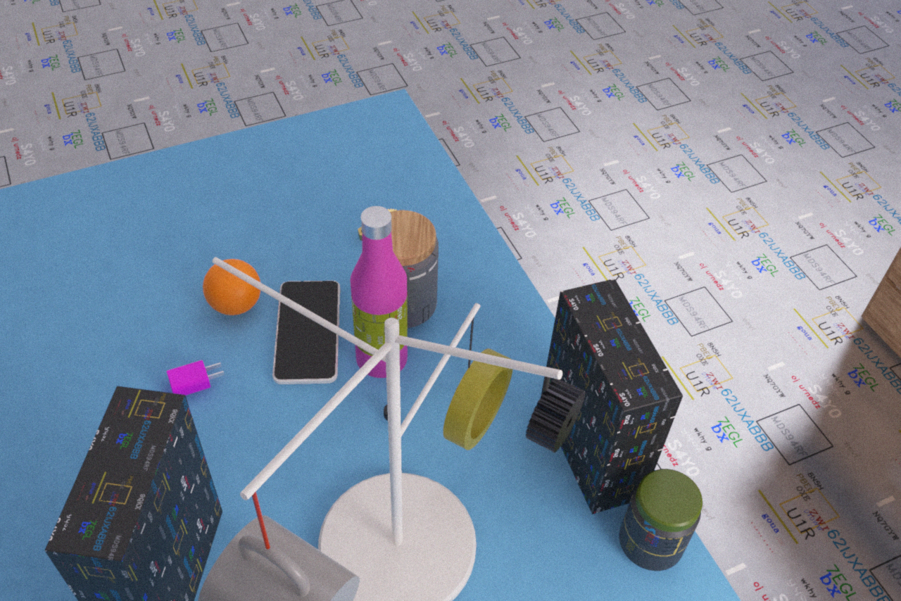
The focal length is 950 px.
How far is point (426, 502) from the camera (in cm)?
97.6
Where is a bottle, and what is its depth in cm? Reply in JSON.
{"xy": [378, 289], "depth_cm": 98.0}
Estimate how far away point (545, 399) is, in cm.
63.1
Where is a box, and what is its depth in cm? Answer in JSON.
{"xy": [614, 391], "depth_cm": 85.4}
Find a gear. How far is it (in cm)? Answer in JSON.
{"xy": [555, 414], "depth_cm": 62.8}
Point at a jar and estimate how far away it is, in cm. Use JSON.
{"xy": [661, 519], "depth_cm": 87.9}
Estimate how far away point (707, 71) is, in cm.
294.0
